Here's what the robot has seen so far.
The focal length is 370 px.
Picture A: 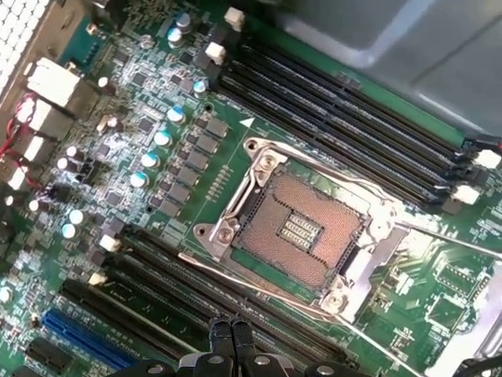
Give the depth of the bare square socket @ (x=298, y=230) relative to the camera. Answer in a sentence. I'd say 204 mm.
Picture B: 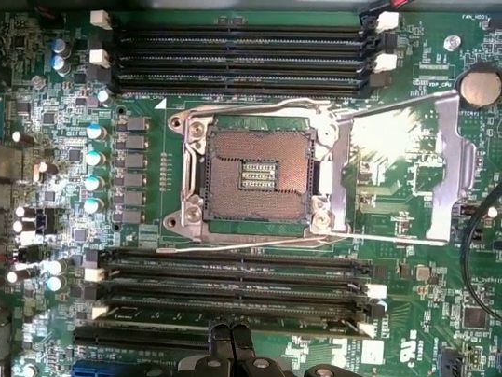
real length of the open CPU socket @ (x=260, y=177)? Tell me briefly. Roughly 132 mm at its longest.
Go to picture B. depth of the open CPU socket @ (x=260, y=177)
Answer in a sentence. It's 203 mm away.
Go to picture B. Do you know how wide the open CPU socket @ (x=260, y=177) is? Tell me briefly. Best guess: 78 mm.
